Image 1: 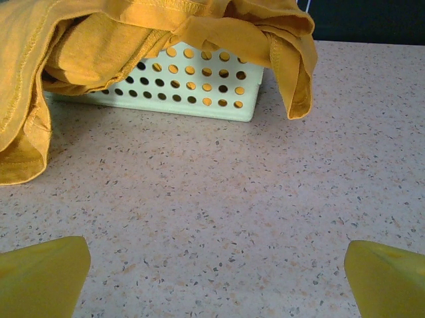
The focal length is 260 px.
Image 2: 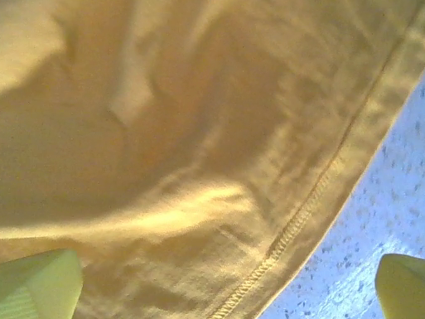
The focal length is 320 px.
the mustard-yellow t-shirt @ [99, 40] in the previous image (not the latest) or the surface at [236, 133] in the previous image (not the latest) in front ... The mustard-yellow t-shirt @ [99, 40] in the previous image (not the latest)
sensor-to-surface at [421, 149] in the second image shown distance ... 18.7 cm
